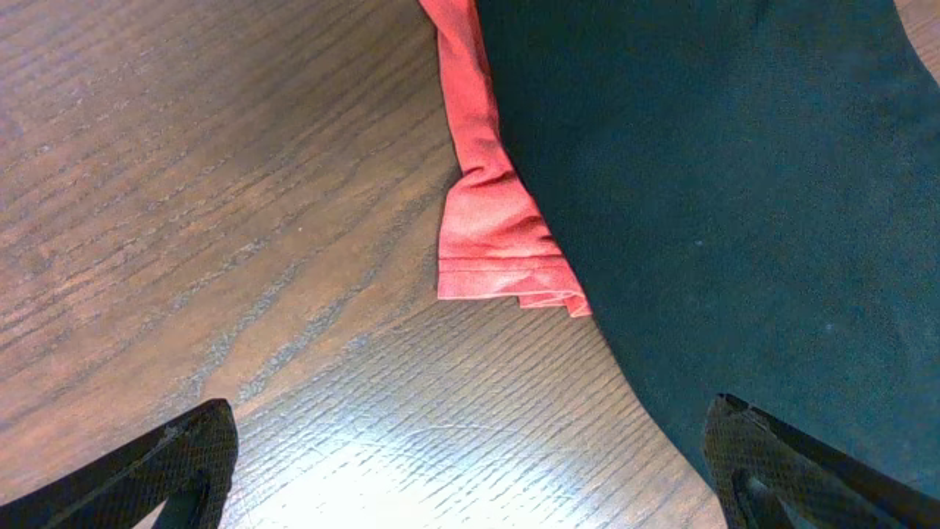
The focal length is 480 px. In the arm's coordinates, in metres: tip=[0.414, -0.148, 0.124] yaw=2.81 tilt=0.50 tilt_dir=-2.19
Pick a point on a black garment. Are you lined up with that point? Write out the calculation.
Black garment: pixel (723, 124)
Spot straight below the gripper: (424, 349)
Gap right in the picture ≈ 0.149 m
Gap up in the picture ≈ 0.113 m
Picture right, in the arm's axes = (cos(yaw), sin(yaw)) = (cos(2.81), sin(2.81)) = (-0.946, 0.326)
Picture up, in the arm's axes = (-sin(yaw), cos(yaw)) = (-0.326, -0.946)
Move = gap right * picture right + gap up * picture up = 0.149 * (-0.946, 0.326) + 0.113 * (-0.326, -0.946) = (-0.178, -0.058) m
Goal = tip + move = (0.414, -0.148) + (-0.178, -0.058) = (0.236, -0.206) m
Length of the move = sqrt((-0.178)^2 + (-0.058)^2) = 0.187 m
Lined up (within 0.02 m)? 0.187 >= 0.02, so no
